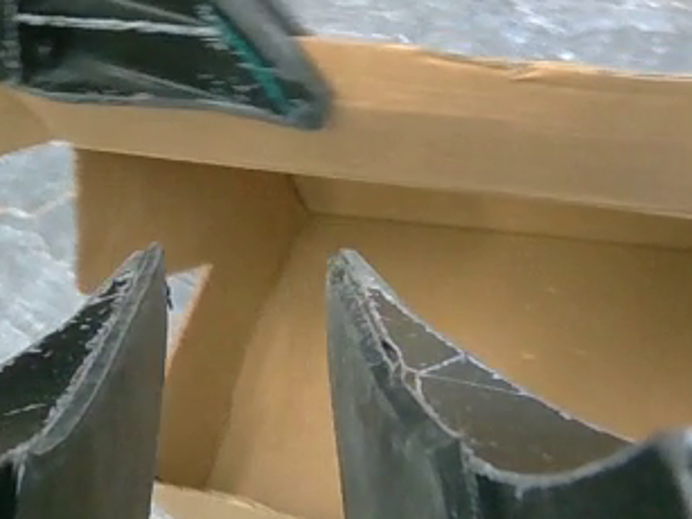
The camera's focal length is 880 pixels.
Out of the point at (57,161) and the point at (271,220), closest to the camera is the point at (271,220).
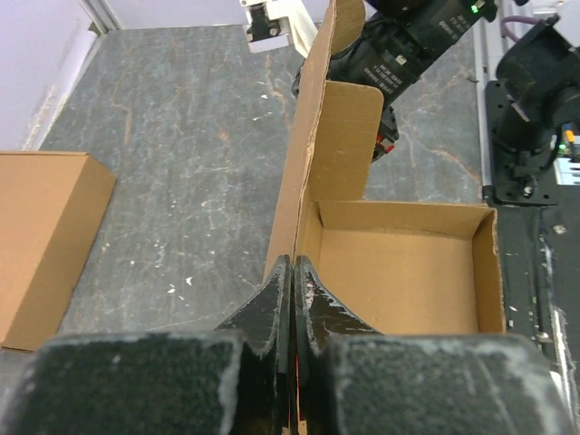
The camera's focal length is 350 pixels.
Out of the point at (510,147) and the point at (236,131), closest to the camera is the point at (510,147).
